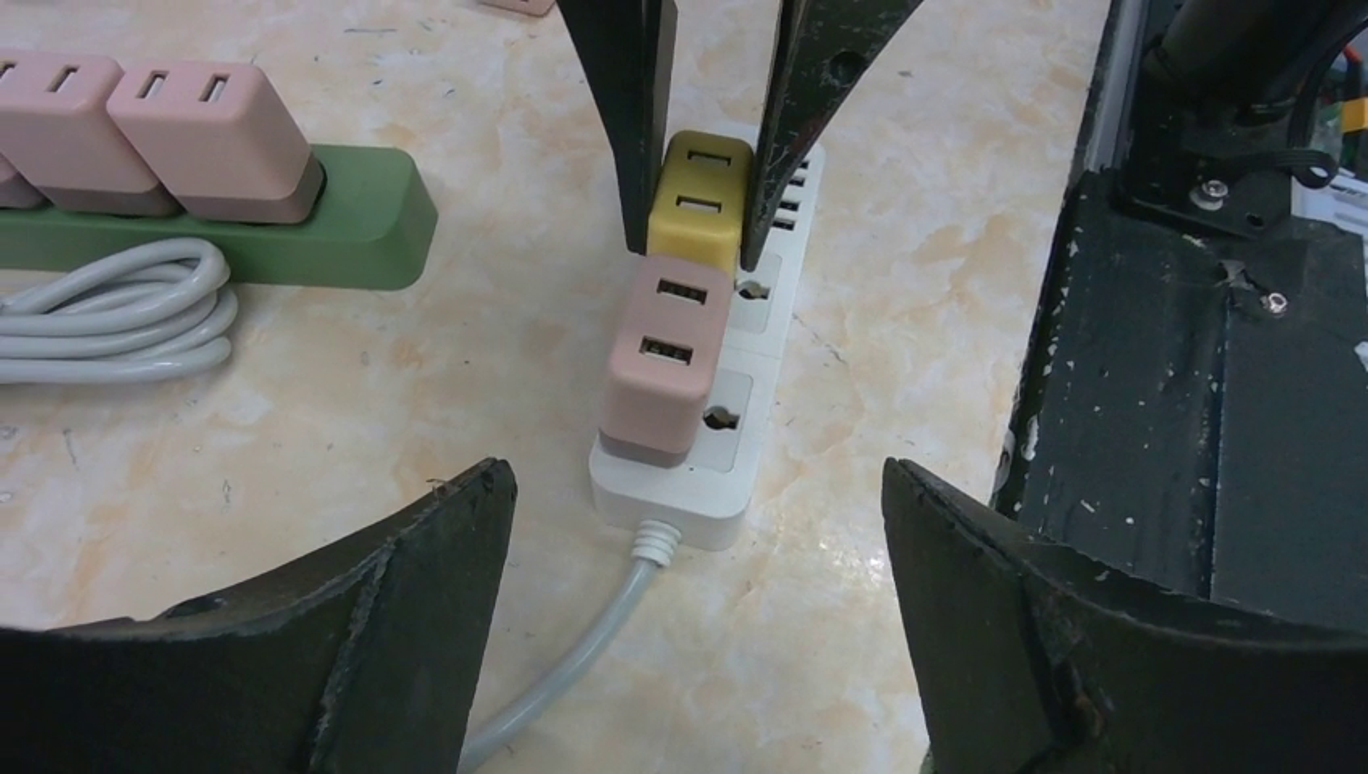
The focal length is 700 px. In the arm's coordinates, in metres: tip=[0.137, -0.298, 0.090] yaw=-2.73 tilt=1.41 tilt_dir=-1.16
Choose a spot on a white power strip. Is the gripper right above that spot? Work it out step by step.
White power strip: at (691, 495)
Going straight down, the gripper lands at: (693, 580)
Offset right in the picture ≈ -0.001 m
Offset up in the picture ≈ 0.015 m
Picture right, in the arm's axes = (cos(yaw), sin(yaw)) = (cos(-2.73), sin(-2.73)) = (-0.916, -0.400)
Picture up, in the arm's axes = (-sin(yaw), cos(yaw)) = (0.400, -0.916)
Move = offset right × picture right + offset up × picture up = -0.001 × (-0.916, -0.400) + 0.015 × (0.400, -0.916) = (0.007, -0.013) m
Goal = tip + move = (0.137, -0.298) + (0.007, -0.013) = (0.144, -0.311) m
Distance to move = √(0.007² + (-0.013)²) = 0.015 m
Lined up (within 0.02 m)? 0.015 < 0.02, so yes
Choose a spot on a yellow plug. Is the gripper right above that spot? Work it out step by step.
Yellow plug: at (705, 173)
Going straight down, the gripper lands at: (693, 580)
Offset right in the picture ≈ 0.003 m
Offset up in the picture ≈ 0.092 m
Picture right, in the arm's axes = (cos(yaw), sin(yaw)) = (cos(-2.73), sin(-2.73)) = (-0.916, -0.400)
Picture up, in the arm's axes = (-sin(yaw), cos(yaw)) = (0.400, -0.916)
Move = offset right × picture right + offset up × picture up = 0.003 × (-0.916, -0.400) + 0.092 × (0.400, -0.916) = (0.034, -0.085) m
Goal = tip + move = (0.137, -0.298) + (0.034, -0.085) = (0.171, -0.383) m
Distance to move = √(0.034² + (-0.085)²) = 0.092 m
Lined up (within 0.02 m)? 0.092 ≥ 0.02, so no
